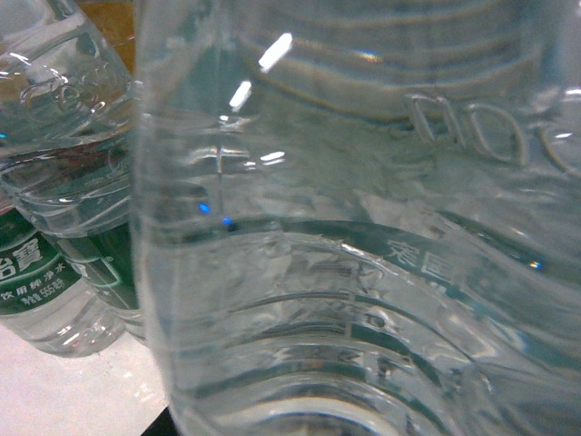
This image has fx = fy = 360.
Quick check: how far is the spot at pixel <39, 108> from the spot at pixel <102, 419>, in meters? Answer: 0.172 m
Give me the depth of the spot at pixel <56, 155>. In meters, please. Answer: 0.122 m
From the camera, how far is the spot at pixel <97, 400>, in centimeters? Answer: 20.9 cm
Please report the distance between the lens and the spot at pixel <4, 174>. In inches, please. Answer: 4.9 in
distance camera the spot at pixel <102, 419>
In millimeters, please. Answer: 202 mm
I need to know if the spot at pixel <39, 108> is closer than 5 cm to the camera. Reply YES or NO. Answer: NO
